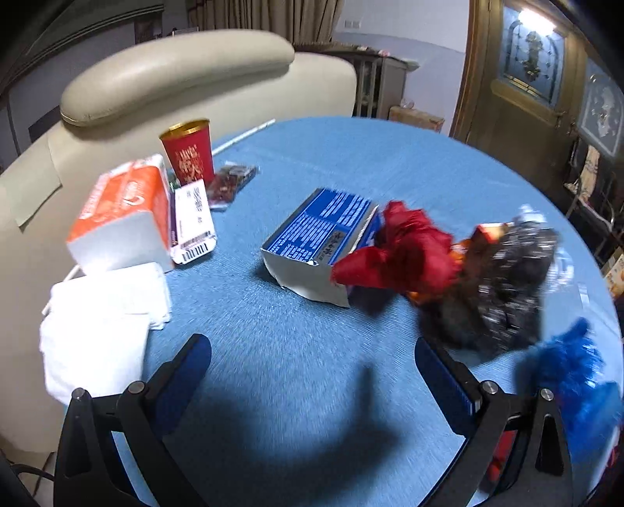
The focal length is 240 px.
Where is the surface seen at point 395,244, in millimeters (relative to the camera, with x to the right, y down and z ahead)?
(55, -15, 150)

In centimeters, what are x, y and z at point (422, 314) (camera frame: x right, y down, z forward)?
(8.7, 3.7, 17.0)

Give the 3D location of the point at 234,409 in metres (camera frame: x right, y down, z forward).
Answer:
(-0.048, 0.090, 0.126)

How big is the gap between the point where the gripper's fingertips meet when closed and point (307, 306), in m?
0.047

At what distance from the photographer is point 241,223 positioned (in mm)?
239

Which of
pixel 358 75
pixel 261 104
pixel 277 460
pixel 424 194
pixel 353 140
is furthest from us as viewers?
pixel 358 75

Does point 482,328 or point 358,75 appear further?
point 358,75

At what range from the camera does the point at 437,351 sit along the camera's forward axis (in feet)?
0.288

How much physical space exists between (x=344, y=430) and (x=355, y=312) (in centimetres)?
8.5

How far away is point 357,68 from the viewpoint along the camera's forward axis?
4.585 feet

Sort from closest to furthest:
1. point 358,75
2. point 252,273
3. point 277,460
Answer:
point 277,460 < point 252,273 < point 358,75

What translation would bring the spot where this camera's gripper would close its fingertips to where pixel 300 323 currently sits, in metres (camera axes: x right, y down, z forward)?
(-0.008, 0.006, 0.037)

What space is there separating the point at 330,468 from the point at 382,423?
43 millimetres

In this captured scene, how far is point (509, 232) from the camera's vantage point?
12.1 centimetres

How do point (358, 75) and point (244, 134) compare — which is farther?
point (358, 75)

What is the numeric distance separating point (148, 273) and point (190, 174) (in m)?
0.176

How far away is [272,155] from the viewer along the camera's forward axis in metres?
0.350

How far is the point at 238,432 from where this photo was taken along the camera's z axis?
0.381 ft

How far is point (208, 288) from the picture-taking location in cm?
18.6

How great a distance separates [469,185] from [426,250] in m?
0.309

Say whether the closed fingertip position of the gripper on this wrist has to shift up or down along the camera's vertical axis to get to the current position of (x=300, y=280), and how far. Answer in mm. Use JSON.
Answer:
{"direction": "up", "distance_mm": 25}

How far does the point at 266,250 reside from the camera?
0.159 meters

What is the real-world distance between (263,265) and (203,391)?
114 millimetres

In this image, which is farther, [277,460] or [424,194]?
[424,194]

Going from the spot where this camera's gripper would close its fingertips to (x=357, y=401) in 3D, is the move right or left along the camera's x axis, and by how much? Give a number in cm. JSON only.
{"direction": "right", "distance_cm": 2.9}

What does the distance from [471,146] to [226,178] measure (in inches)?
101.69

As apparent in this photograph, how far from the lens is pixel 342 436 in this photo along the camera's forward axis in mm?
116
